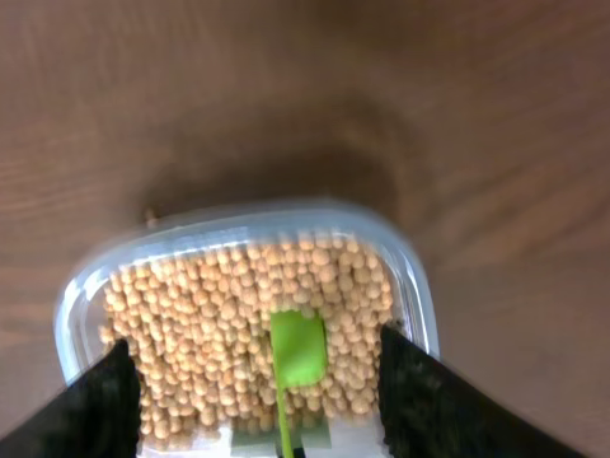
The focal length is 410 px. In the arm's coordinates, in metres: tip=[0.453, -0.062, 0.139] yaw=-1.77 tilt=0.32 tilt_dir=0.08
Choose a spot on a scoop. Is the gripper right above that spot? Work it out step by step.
Scoop: at (296, 331)
Going straight down, the gripper lands at: (265, 284)
Offset right in the picture ≈ 0.013 m
Offset up in the picture ≈ -0.021 m
Picture right, in the arm's axes = (cos(yaw), sin(yaw)) = (cos(-1.77), sin(-1.77)) = (-0.198, -0.980)
Picture up, in the arm's axes = (-sin(yaw), cos(yaw)) = (0.980, -0.198)
Move = offset right × picture right + offset up × picture up = 0.013 × (-0.198, -0.980) + (-0.021) × (0.980, -0.198) = (-0.023, -0.009) m
Goal = tip + move = (0.453, -0.062) + (-0.023, -0.009) = (0.430, -0.071) m
Distance to move = √((-0.023)² + (-0.009)²) = 0.025 m
Lined up (within 0.02 m)? 0.025 ≥ 0.02, so no
